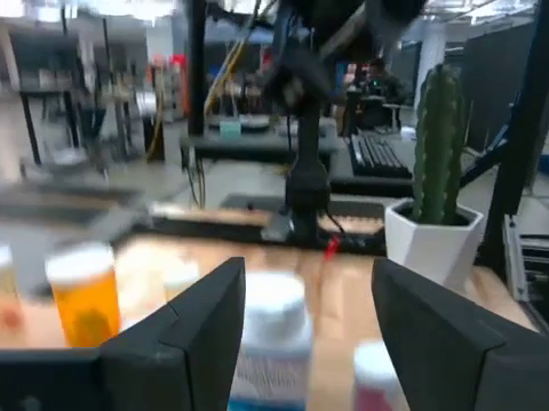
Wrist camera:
Operator: Can you see if the white cap located at (x=81, y=264) is left of the fingertips?
Robot: yes
Operator: In the approach direction, what's the distance between the fingertips and the white cap located at (x=81, y=264) (cm)? Leave out the unit.
Robot: 13.4
